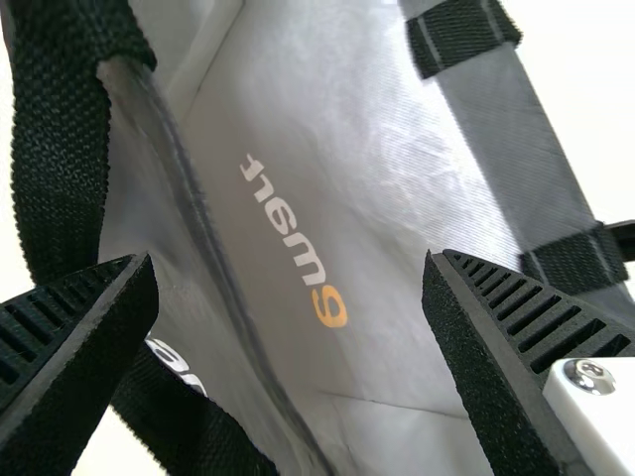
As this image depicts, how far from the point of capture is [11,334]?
2.98 inches

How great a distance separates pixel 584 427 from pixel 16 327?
0.332 feet

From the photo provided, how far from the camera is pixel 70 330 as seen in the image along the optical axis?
79 millimetres

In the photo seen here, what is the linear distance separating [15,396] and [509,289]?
0.326 ft

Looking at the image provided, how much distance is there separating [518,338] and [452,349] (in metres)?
0.020

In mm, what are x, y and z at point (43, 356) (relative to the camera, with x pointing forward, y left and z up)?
(72, 51, -22)

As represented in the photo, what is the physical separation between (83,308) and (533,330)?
0.096 m

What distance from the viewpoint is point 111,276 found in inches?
3.90

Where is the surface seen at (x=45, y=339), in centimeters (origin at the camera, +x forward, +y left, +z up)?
(7.8, 5.5, -2.1)

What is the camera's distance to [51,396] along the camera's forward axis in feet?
0.217

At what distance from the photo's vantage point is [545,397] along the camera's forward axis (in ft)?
0.208

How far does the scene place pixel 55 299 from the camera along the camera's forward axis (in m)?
0.087

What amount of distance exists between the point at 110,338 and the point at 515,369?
84 millimetres

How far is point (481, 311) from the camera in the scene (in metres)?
0.084

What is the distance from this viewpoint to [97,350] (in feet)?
0.268

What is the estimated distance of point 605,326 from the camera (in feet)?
0.243

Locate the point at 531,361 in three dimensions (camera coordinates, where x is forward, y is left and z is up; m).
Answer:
(0.070, -0.039, -0.023)

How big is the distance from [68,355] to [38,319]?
15 millimetres
